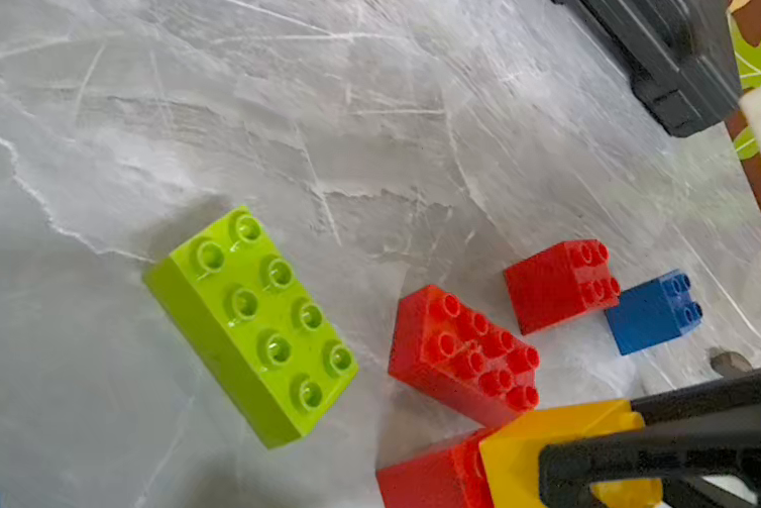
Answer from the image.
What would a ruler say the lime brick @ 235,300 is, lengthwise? 62 millimetres
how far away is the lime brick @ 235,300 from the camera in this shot 195 millimetres
